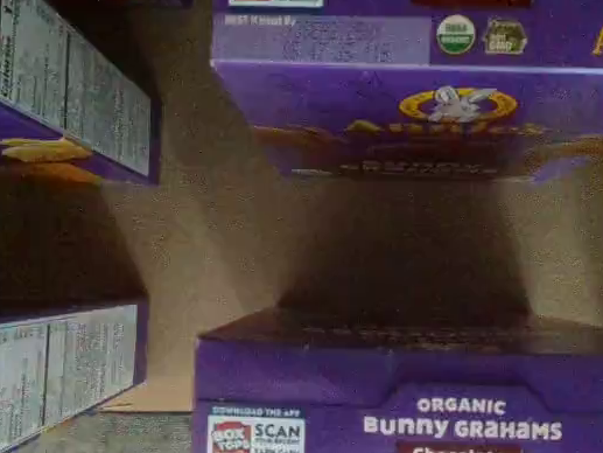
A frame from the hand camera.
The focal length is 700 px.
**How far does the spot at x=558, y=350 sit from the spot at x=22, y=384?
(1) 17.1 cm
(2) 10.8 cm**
(1)

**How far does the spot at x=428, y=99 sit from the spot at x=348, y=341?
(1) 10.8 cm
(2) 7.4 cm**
(2)

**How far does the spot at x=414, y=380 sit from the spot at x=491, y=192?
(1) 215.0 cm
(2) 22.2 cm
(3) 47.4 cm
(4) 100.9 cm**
(2)

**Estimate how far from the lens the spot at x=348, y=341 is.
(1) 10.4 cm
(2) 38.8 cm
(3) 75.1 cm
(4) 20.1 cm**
(4)

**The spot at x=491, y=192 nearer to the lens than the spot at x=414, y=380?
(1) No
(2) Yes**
(1)

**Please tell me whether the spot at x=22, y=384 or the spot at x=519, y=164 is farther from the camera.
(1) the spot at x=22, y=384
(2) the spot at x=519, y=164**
(2)

